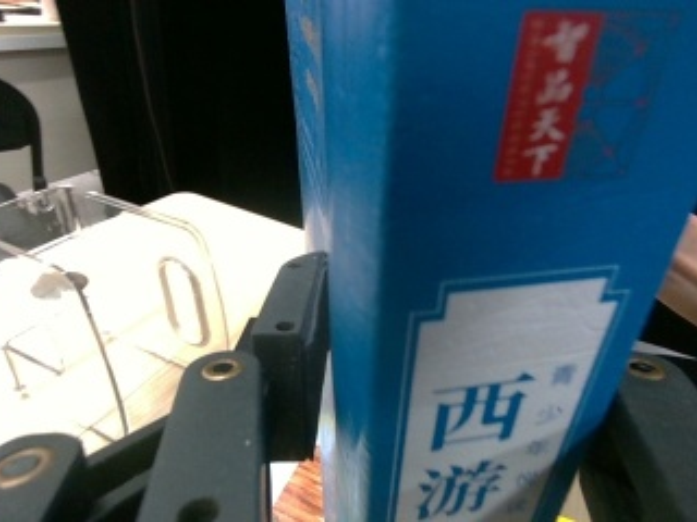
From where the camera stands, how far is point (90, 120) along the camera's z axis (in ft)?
4.612

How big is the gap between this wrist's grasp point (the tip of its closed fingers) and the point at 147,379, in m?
0.338

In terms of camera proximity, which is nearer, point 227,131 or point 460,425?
point 460,425

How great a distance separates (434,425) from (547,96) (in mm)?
41

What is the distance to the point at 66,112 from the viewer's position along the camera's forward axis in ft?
5.030

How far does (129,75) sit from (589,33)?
1623mm

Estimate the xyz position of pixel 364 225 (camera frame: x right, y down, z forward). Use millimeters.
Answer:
(2, -4, 48)

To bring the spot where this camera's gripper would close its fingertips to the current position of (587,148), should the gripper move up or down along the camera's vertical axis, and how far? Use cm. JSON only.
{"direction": "up", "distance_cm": 1.8}

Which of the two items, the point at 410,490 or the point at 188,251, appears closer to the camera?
the point at 410,490

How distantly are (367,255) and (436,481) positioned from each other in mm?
38

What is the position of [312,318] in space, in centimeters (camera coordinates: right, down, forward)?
(-0.6, 1.0, 8.0)

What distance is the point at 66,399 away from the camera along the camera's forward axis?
0.364 meters

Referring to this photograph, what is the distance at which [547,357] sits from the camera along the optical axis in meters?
0.056

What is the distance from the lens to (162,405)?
36.6 cm

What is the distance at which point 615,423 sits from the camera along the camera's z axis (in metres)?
0.065

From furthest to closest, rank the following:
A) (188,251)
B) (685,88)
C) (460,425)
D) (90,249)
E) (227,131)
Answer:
(227,131), (90,249), (188,251), (460,425), (685,88)

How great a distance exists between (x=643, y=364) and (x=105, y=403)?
383mm

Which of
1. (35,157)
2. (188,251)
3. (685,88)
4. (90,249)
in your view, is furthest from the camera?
(35,157)

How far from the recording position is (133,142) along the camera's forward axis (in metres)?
1.507

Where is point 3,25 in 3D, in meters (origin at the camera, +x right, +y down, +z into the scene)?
(-1.010, -0.693, 1.400)

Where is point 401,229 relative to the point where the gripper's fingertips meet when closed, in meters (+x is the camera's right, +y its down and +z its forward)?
(-0.007, -0.010, -0.069)

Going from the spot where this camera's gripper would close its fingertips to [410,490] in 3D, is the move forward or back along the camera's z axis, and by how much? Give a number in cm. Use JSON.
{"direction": "back", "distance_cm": 4.7}

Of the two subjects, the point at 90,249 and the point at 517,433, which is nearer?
the point at 517,433

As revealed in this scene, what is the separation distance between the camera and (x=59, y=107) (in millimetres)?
1518

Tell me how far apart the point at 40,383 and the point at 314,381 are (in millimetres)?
387

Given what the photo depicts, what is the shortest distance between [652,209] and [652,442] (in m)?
0.031

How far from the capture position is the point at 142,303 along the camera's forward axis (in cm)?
37.5
